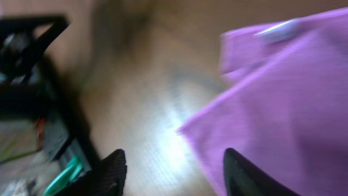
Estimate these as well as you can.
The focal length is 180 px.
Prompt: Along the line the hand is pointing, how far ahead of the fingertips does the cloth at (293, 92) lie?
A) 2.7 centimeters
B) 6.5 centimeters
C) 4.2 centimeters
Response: B

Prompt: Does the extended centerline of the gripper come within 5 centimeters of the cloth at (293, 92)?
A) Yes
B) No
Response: B

